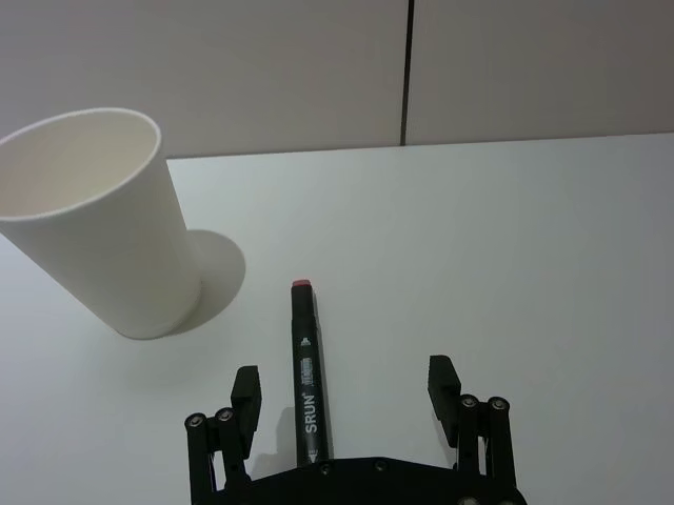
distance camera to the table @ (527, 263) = 10.4 in.
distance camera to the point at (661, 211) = 11.1 in.
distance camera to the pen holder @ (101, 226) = 6.7 in.
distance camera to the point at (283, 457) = 7.8 in.
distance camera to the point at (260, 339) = 9.5 in.
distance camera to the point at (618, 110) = 13.4 in.
